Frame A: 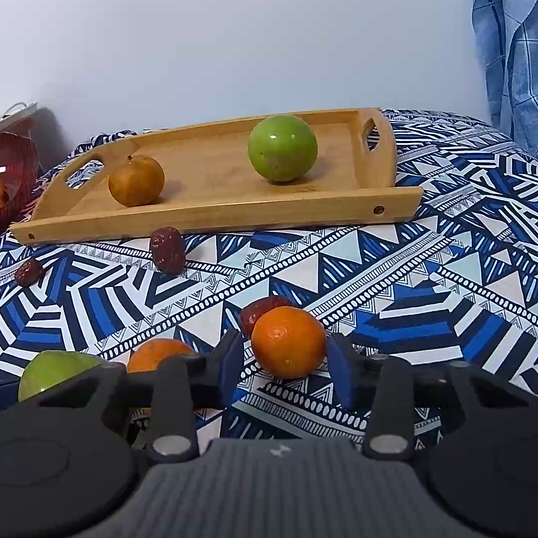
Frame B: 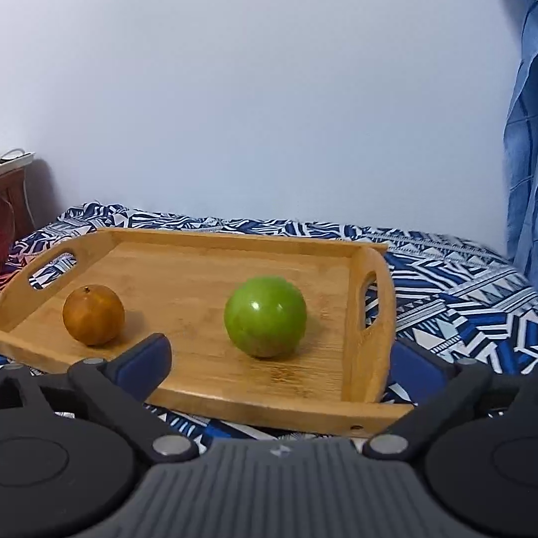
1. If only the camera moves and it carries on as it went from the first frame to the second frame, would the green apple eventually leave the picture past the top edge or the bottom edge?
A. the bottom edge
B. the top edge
A.
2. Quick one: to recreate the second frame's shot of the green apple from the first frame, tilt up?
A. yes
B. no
A.
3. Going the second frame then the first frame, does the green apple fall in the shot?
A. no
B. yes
A.
